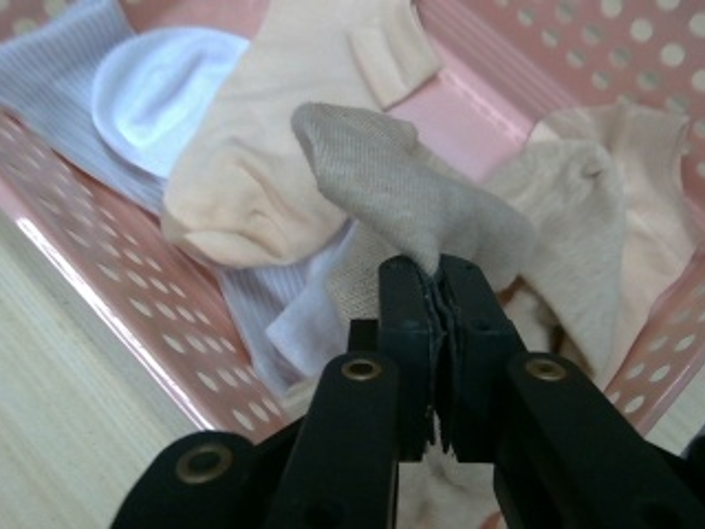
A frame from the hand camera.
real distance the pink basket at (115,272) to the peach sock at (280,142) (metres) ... 0.084
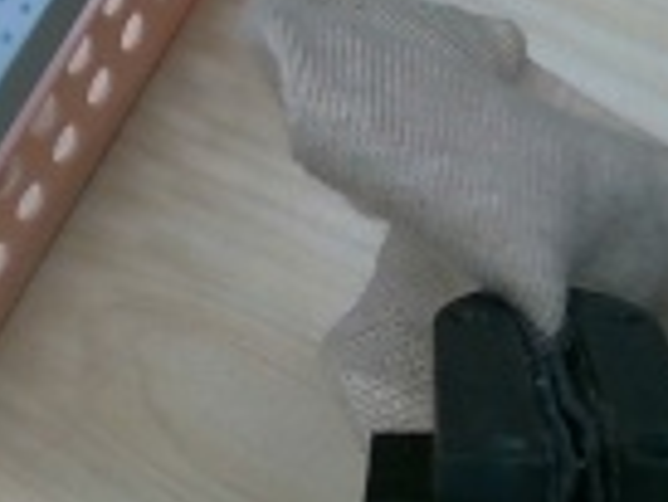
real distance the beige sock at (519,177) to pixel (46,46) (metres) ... 0.105
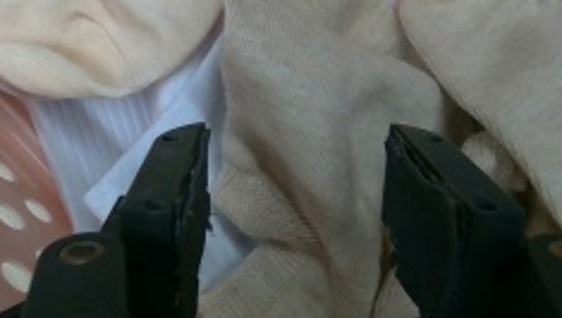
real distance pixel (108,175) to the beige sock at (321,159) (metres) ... 0.045
